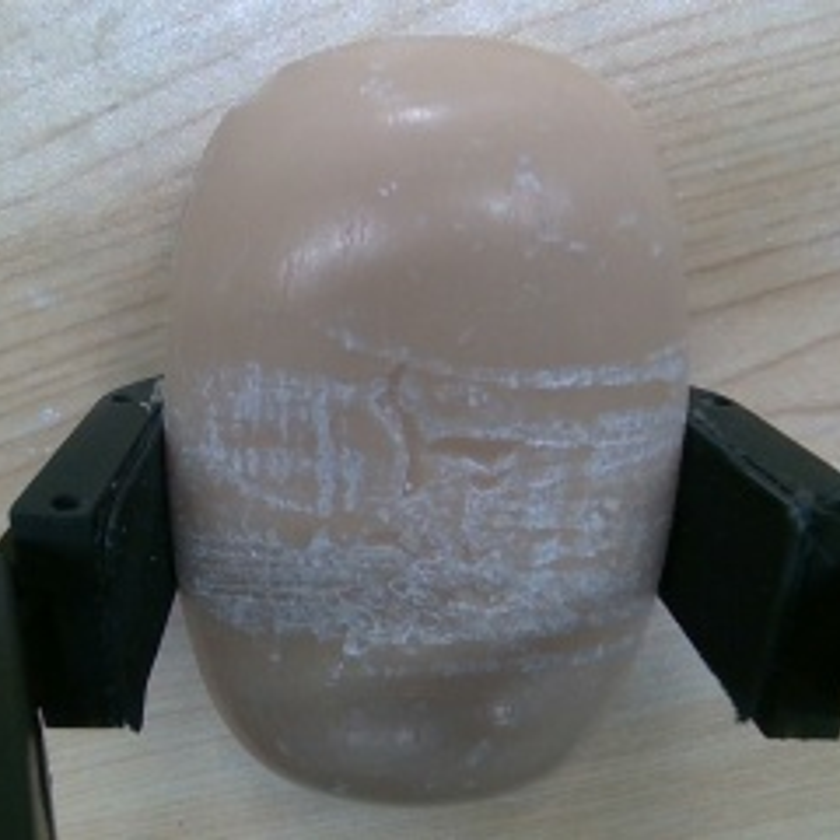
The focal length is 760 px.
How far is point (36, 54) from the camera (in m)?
0.090
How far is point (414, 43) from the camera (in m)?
0.067
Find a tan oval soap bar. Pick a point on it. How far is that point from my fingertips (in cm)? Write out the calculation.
Where the fingertips would meet: at (397, 470), depth ≈ 11.4 cm
Tan oval soap bar: at (428, 365), depth ≈ 6.4 cm
Ahead = object depth - fingertip depth = 6.4 - 11.4 = -5.0 cm
Right of the fingertips ≈ -0.2 cm
Down from the fingertips ≈ -1.2 cm
Distance = √(ahead² + right² + down²) = √((-5.0)² + (-0.2)² + (-1.2)²) = 5.1 cm
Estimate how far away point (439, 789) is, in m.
0.079
